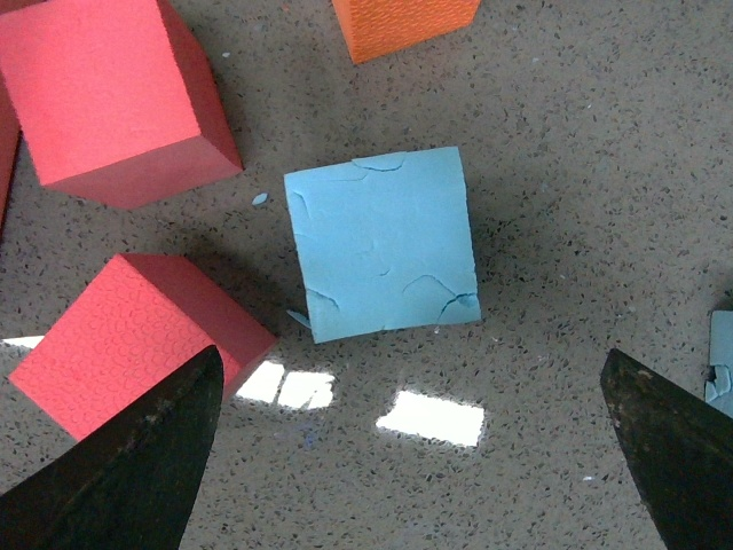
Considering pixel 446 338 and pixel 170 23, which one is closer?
pixel 170 23

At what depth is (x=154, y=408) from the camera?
0.076 metres

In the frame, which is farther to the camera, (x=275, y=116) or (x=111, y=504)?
(x=275, y=116)

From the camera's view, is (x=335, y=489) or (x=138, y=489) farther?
(x=335, y=489)

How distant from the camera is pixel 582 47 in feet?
0.712

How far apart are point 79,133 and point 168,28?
0.157ft

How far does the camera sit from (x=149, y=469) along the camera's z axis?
71 millimetres

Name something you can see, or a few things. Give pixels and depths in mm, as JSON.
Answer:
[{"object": "light-blue foam cube", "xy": [384, 243], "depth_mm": 155}, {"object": "orange foam cube", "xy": [401, 23], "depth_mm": 192}]

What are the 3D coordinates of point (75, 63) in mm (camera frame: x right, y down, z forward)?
(-99, -74, 154)

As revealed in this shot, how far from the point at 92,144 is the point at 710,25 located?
27.7 cm

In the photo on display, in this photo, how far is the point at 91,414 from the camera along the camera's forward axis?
15.4cm

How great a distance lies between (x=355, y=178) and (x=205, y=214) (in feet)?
0.300

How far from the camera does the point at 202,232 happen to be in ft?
0.695

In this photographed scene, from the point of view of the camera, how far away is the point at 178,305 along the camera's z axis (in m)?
0.157

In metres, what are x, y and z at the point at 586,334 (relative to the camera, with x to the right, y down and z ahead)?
(0.105, 0.025, 0.217)

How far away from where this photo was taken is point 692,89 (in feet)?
0.715

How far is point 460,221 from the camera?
15.5 cm

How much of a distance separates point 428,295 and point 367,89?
0.113 m
